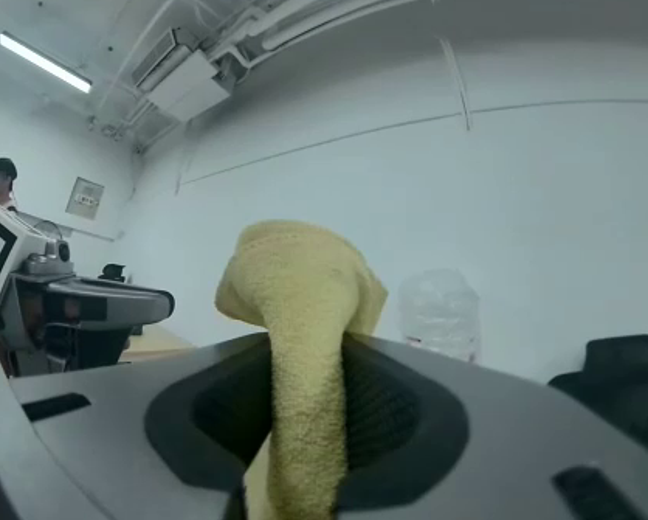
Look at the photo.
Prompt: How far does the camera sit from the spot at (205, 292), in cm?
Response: 157.9

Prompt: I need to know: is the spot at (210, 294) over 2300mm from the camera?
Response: no

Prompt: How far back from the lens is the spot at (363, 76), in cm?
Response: 117.3

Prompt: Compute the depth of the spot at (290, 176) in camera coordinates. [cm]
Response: 134.1

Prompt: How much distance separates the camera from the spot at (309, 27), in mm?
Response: 956

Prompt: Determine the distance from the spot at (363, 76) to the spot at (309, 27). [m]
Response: 0.447

